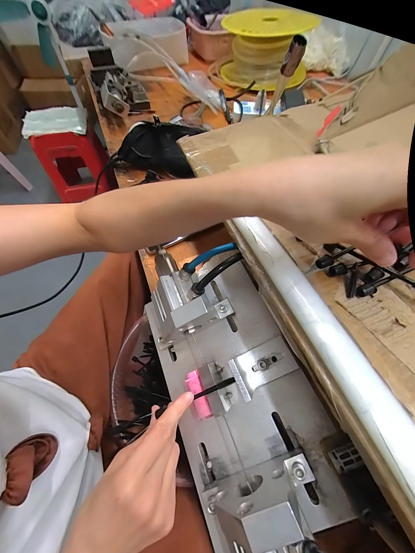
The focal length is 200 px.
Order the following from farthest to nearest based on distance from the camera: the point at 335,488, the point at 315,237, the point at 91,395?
the point at 91,395, the point at 335,488, the point at 315,237

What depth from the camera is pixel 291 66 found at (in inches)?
10.77

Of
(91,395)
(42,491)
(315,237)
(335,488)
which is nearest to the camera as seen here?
(315,237)

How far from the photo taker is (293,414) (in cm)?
20.9

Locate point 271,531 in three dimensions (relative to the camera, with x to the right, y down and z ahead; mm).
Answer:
(44, 176, 137)

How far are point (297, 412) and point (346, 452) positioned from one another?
0.150 feet

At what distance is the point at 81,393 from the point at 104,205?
346mm

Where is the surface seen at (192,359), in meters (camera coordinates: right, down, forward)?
(-0.019, 0.108, 0.258)

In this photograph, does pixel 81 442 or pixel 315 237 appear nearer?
pixel 315 237

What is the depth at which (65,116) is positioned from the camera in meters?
1.156

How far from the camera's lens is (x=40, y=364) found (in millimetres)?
363

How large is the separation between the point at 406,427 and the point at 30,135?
1.662m

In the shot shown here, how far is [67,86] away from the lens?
173.5 cm

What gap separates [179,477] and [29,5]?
2.367 m

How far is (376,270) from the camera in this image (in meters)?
0.175

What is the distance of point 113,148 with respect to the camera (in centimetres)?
53.3

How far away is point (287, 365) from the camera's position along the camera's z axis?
0.218 m

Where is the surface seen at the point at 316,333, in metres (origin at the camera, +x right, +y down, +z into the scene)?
(0.082, 0.043, 0.148)

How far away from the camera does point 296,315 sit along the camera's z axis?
158 mm

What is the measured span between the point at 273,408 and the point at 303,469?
0.164ft

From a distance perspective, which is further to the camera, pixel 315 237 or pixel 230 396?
pixel 230 396

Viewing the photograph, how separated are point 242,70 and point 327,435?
0.939 m

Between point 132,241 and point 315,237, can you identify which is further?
point 132,241
